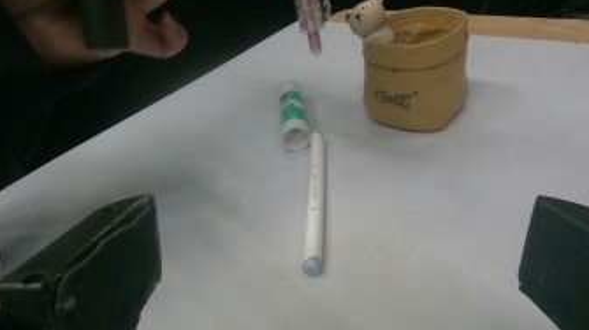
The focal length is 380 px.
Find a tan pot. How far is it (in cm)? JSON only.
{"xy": [415, 72], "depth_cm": 27.7}
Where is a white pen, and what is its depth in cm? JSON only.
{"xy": [313, 204], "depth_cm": 26.8}
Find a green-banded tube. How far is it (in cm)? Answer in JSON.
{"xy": [294, 114], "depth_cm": 34.2}
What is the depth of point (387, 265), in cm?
22.6
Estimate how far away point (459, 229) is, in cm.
23.2
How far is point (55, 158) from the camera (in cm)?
46.8
